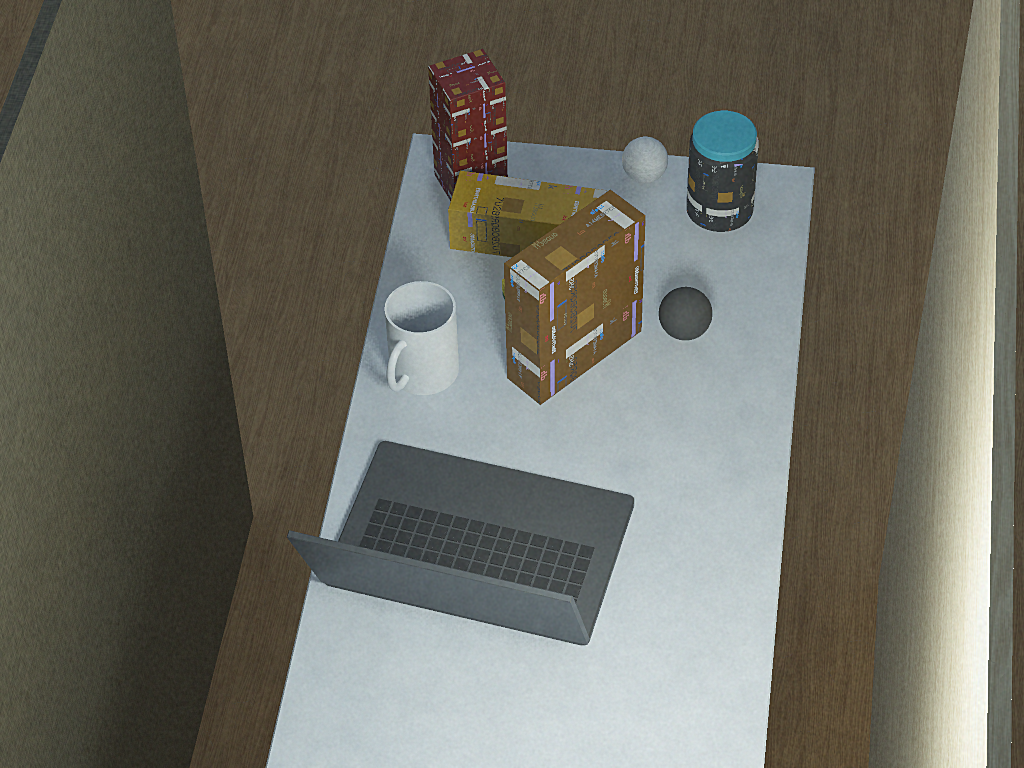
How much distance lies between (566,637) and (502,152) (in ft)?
2.364

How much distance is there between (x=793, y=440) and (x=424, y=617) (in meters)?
1.461

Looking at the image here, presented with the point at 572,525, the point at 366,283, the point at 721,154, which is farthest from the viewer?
the point at 366,283

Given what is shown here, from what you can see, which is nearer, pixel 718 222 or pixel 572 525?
pixel 572 525

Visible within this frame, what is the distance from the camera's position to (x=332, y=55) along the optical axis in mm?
4801

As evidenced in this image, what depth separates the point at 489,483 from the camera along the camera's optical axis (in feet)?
9.670

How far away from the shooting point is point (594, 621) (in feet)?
9.253

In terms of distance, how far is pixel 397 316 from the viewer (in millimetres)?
3044

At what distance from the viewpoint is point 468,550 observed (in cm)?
288.4

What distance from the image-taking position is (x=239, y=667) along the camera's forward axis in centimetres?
390.2

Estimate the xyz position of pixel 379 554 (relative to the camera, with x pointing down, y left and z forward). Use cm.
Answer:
(18.2, 14.1, 266.3)

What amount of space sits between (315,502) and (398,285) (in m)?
1.007

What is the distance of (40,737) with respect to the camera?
2955 mm

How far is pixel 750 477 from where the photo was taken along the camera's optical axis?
2962 mm

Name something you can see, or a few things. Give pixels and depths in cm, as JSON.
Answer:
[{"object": "box", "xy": [467, 118], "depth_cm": 314.0}, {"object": "mug", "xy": [421, 338], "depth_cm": 297.1}]

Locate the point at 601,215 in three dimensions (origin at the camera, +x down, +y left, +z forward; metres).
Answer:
(-0.199, -0.106, 2.952)

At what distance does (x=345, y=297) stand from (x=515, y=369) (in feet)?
4.597

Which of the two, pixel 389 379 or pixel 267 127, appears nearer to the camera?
pixel 389 379
